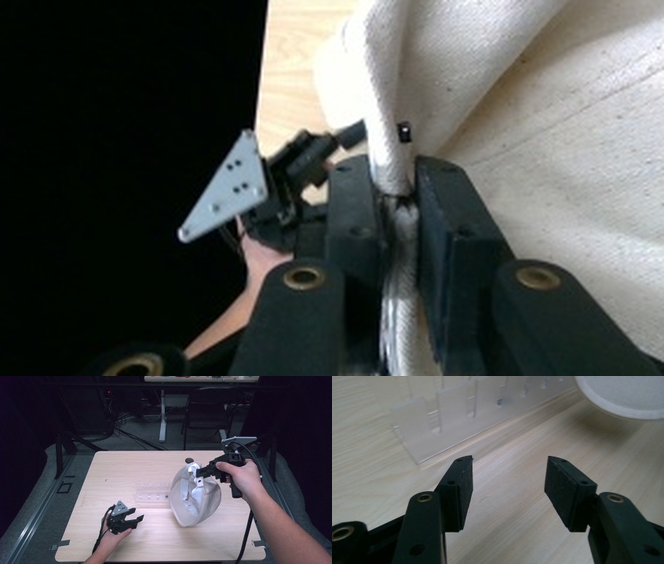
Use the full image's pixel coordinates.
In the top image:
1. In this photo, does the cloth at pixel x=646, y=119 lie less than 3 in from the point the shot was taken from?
no
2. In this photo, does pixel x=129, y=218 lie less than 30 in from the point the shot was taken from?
no
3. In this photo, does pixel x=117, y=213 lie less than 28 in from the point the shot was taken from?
no
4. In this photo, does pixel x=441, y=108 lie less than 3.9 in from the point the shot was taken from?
no
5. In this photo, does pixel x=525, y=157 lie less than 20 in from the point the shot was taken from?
yes
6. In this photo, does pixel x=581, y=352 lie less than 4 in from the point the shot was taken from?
yes
